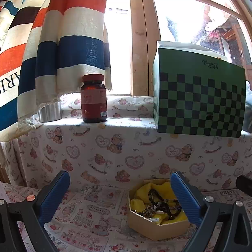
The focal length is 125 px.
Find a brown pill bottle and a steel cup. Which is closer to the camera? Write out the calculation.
Brown pill bottle: pixel (94, 100), depth ≈ 24.0 cm
Steel cup: pixel (50, 112), depth ≈ 29.9 cm
Comparison: 24.0 < 29.9
Closer: brown pill bottle
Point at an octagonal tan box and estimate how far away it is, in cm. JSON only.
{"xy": [156, 228], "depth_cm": 12.5}
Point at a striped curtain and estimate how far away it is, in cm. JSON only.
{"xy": [48, 61], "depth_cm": 16.2}
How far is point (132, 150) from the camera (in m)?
0.230
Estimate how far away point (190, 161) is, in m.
0.215
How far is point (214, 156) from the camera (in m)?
0.198
